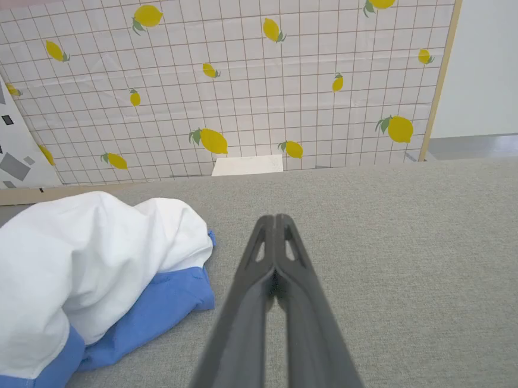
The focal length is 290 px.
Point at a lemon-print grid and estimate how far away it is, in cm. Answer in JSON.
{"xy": [271, 103], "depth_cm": 89.0}
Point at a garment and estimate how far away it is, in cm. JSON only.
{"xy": [83, 280], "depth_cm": 21.1}
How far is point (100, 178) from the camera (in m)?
1.059
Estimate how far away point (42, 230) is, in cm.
19.9
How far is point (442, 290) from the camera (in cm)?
25.1
